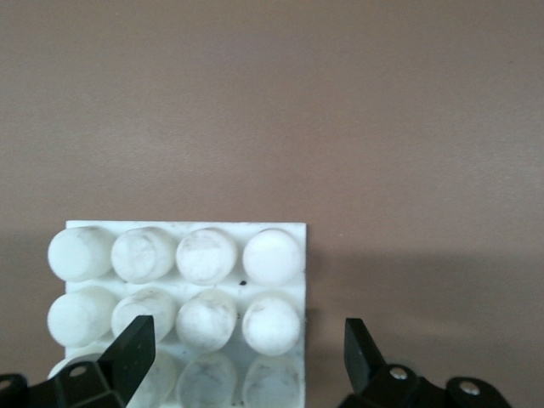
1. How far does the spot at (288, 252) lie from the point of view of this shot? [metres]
Depth: 0.156 metres.
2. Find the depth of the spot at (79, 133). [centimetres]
That's 18.2 centimetres.
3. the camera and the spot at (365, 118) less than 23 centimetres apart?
Yes
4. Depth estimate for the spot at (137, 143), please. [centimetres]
The camera is 18.0 centimetres from the spot at (137, 143).
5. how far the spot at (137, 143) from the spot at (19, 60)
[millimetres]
About 84 millimetres.
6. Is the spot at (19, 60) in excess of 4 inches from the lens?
Yes
